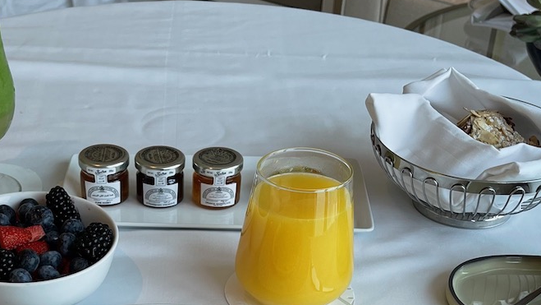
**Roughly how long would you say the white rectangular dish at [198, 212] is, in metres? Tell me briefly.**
close to 0.234 metres

